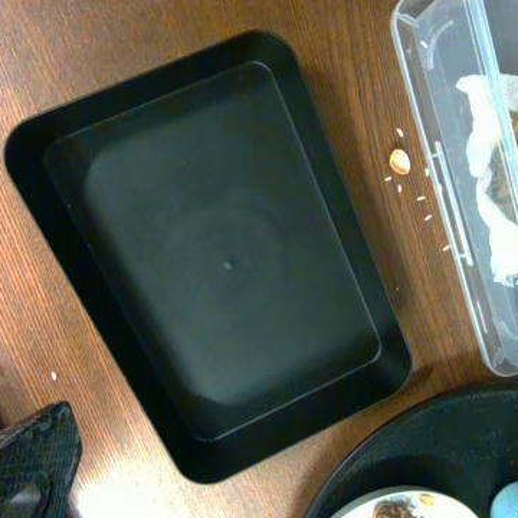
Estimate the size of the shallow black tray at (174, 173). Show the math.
True size ≈ 28.2 cm
Edges: (136, 76), (284, 446)
Size in pixels = √((284 - 136)² + (446 - 76)²) = 399 px
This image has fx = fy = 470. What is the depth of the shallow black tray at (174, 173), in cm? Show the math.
Distance from the camera = focal length · true size / size in pixels = 470 · 28.2 / 399 = 33.2 cm
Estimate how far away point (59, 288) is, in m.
0.32
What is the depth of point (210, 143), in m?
0.33
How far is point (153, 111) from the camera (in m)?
0.32
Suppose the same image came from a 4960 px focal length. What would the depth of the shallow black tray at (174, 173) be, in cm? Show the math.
Distance from the camera = focal length · true size / size in pixels = 4960 · 28.2 / 399 = 350.6 cm
